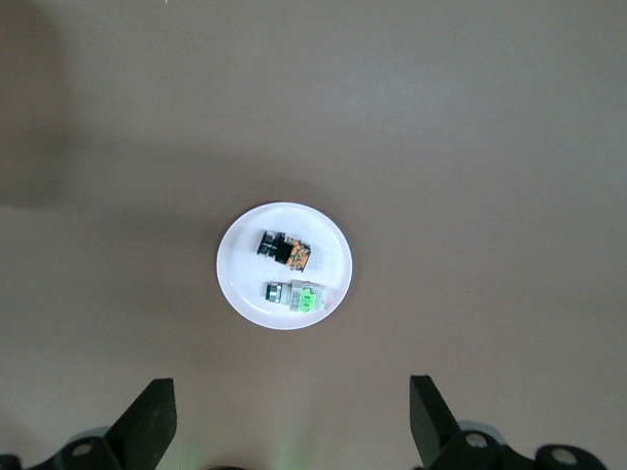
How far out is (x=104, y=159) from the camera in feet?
1.688

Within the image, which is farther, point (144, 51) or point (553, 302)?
point (553, 302)

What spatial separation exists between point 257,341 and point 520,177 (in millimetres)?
436

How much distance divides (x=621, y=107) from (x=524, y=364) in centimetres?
38.9

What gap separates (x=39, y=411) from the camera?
0.617 m

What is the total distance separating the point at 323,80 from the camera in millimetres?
494

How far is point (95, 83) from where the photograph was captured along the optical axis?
48.9 centimetres

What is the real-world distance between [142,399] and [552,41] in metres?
0.580

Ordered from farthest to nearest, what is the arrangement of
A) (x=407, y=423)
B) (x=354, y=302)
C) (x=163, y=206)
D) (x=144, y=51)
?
1. (x=407, y=423)
2. (x=354, y=302)
3. (x=163, y=206)
4. (x=144, y=51)

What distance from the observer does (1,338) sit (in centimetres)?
58.0

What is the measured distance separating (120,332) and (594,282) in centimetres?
70.0

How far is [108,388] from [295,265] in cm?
35.7

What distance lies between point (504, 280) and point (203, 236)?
434 millimetres

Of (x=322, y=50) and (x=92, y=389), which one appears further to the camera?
(x=92, y=389)

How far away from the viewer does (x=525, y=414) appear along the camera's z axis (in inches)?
25.09

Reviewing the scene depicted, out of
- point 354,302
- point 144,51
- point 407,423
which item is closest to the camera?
point 144,51

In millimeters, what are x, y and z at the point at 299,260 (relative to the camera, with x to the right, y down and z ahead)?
(-19, 34, 530)

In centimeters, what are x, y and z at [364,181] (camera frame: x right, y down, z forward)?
(6.8, -7.1, 52.9)

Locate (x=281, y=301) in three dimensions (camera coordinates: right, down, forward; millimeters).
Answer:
(-44, 93, 551)

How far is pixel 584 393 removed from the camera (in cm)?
62.8

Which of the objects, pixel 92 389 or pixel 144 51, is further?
pixel 92 389

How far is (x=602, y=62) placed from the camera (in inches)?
19.45

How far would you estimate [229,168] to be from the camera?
52.1 centimetres
